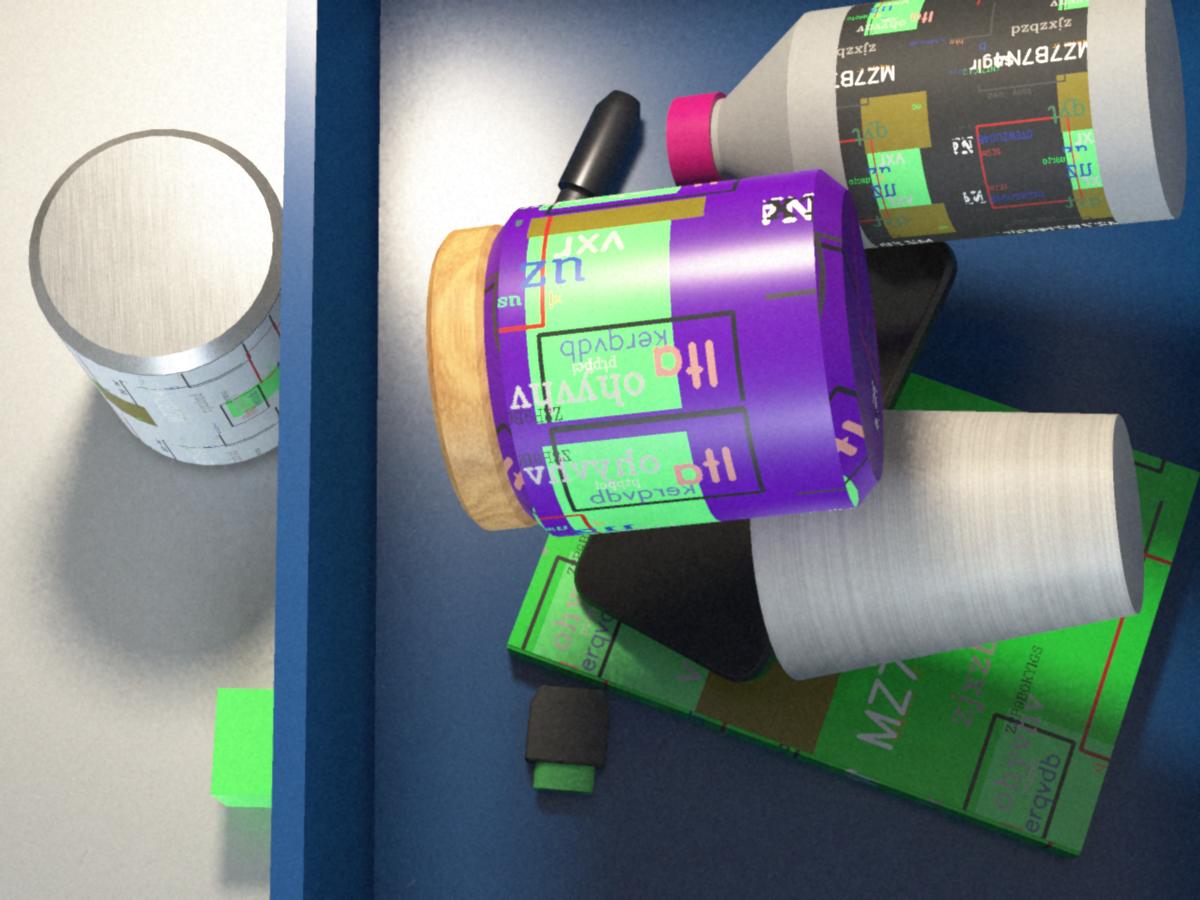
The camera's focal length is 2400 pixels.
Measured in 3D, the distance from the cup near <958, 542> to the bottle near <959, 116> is 114 mm.
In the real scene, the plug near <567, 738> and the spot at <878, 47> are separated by 232 mm, point to point.
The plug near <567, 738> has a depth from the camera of 736 mm.
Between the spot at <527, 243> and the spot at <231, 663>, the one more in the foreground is the spot at <527, 243>.
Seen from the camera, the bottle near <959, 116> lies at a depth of 639 mm.
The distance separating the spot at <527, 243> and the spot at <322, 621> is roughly 113 mm.
